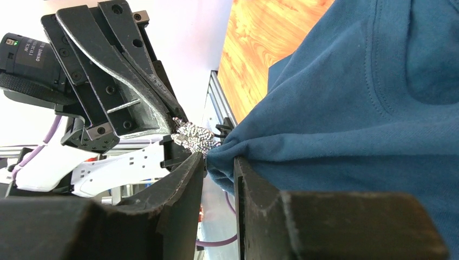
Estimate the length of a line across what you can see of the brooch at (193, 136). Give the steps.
Real span ≈ 1.5 cm
Endpoints: (189, 149), (198, 126)
Span in pixels = sqrt((198 - 189)^2 + (149 - 126)^2) = 25 px
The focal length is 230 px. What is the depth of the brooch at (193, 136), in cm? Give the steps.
Distance = focal length * real span / span in pixels = 230 * 1.5 / 25 = 13.8 cm
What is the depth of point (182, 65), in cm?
67.3
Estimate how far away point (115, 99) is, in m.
0.181
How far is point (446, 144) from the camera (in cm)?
11.5
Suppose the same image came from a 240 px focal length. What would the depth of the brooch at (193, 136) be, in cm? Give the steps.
Distance = focal length * real span / span in pixels = 240 * 1.5 / 25 = 14.4 cm
